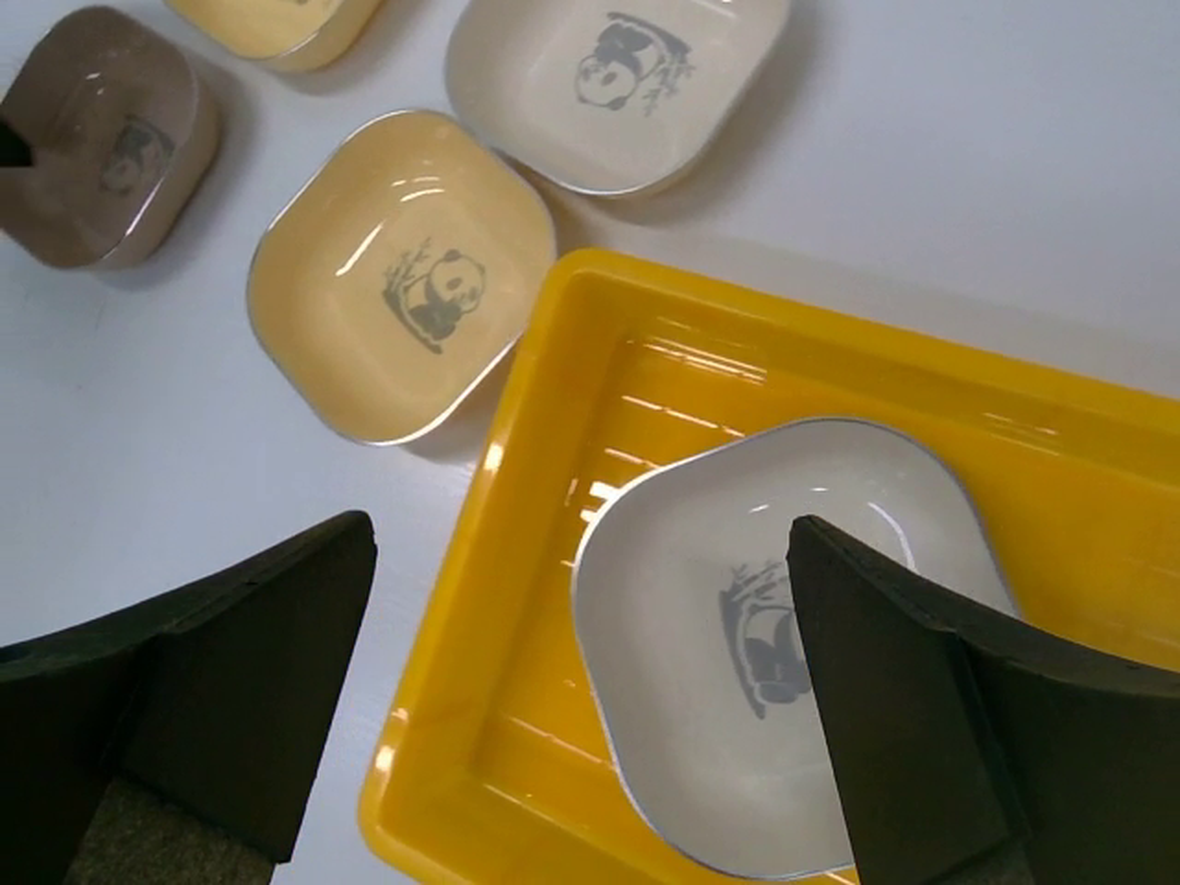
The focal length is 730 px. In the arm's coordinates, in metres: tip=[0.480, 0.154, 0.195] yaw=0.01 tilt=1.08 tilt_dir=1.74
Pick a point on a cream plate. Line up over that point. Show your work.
Cream plate: at (690, 644)
Going straight down, the gripper lands at: (692, 551)
Offset right in the picture ≈ -0.002 m
Offset up in the picture ≈ -0.035 m
Picture right, in the arm's axes = (cos(yaw), sin(yaw)) = (cos(0.01), sin(0.01)) = (1.000, 0.010)
Picture up, in the arm's axes = (-sin(yaw), cos(yaw)) = (-0.010, 1.000)
Move = offset right × picture right + offset up × picture up = -0.002 × (1.000, 0.010) + (-0.035) × (-0.010, 1.000) = (-0.002, -0.035) m
Goal = tip + move = (0.480, 0.154) + (-0.002, -0.035) = (0.478, 0.119) m
Length of the move = √((-0.002)² + (-0.035)²) = 0.035 m
Already lined up (within 0.02 m)? 0.035 ≥ 0.02, so no
